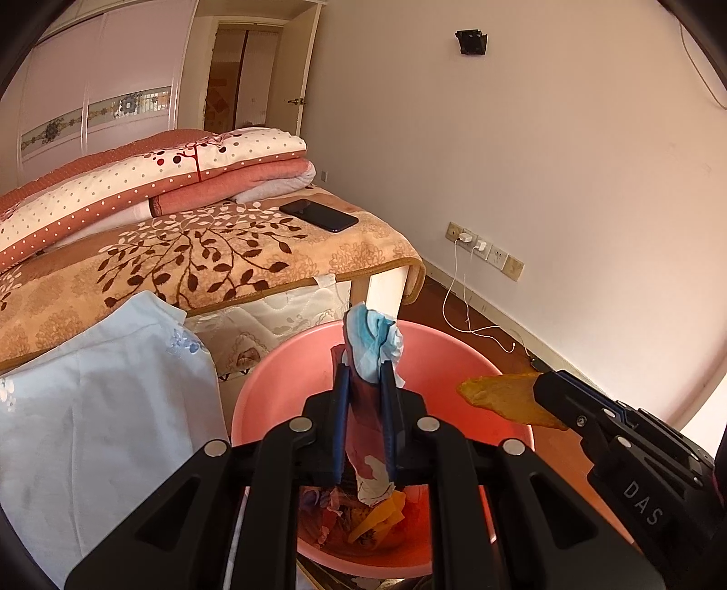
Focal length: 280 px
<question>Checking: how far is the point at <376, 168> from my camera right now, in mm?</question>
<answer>about 1596 millimeters</answer>
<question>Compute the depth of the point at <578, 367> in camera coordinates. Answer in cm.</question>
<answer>about 89.3 centimeters</answer>
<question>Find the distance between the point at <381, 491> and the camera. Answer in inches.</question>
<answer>about 4.0 inches</answer>
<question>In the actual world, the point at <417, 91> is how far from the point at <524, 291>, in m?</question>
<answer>about 1.149 meters</answer>
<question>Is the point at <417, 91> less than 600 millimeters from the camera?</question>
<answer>no</answer>
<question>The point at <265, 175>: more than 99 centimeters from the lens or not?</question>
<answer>no</answer>
